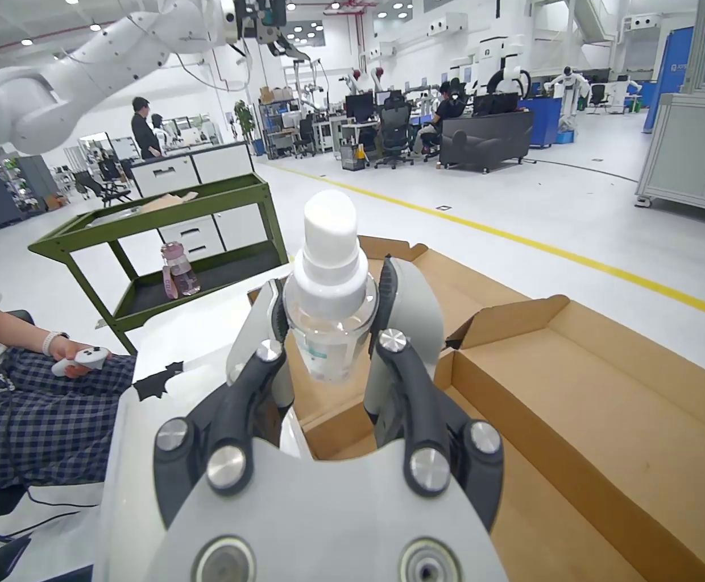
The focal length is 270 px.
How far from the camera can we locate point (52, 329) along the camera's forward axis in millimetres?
1667

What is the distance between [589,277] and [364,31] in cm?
730.2

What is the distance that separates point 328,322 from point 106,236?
38.63 inches

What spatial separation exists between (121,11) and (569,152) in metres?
7.57

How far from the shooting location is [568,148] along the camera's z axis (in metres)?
4.08

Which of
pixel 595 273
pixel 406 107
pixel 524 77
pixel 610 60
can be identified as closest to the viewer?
pixel 595 273

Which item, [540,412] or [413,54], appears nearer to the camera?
[540,412]

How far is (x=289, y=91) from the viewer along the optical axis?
18.217ft

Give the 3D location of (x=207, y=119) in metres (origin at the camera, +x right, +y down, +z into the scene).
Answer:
(-3.131, -3.687, 5.440)

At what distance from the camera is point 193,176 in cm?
158.1

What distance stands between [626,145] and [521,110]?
224.7cm

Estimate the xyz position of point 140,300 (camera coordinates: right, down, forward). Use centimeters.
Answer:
(-86.4, 4.2, 104.2)

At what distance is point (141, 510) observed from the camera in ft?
0.99

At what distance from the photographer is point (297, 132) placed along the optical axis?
573.6 cm

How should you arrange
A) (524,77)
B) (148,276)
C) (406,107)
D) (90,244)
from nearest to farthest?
(90,244) → (148,276) → (524,77) → (406,107)

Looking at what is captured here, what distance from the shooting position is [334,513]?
0.172 ft

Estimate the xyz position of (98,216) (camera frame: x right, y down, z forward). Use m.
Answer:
(-0.949, -0.275, 0.922)

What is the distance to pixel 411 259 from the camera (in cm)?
69.5

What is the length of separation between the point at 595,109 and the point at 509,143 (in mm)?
4694

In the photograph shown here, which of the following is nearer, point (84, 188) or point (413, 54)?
point (84, 188)

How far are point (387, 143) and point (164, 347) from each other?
4350 mm

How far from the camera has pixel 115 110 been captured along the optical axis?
476.4 centimetres
